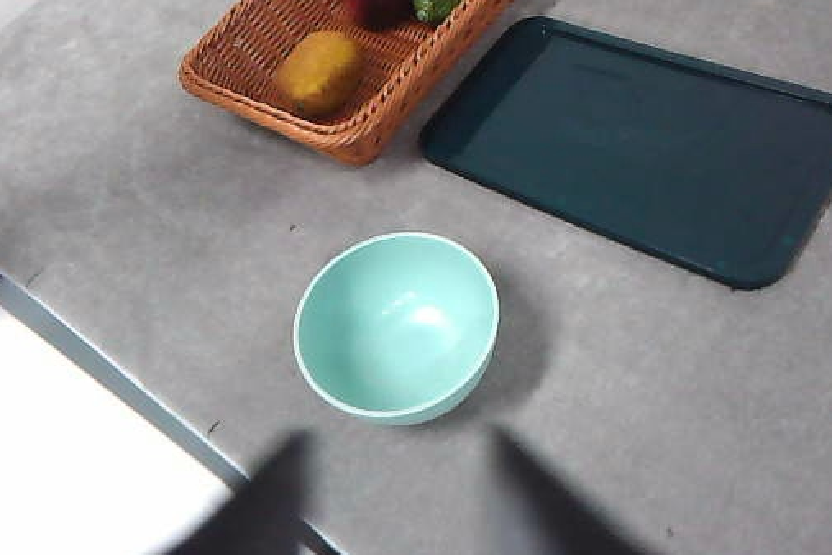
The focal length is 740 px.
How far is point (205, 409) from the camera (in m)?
0.476
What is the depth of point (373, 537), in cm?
40.8
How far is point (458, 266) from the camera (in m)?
0.431
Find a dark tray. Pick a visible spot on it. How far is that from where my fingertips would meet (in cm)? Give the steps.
Where the fingertips would meet: at (401, 449), depth ~ 12.3 cm
Dark tray: at (708, 166), depth ~ 48.6 cm
Ahead = object depth - fingertip depth = 48.6 - 12.3 = 36.3 cm
Right of the fingertips ~ 20.3 cm
Down from the fingertips ~ -9.9 cm
Total distance = sqrt(ahead**2 + right**2 + down**2) = sqrt(36.3**2 + 20.3**2 + (-9.9)**2) = 42.8 cm
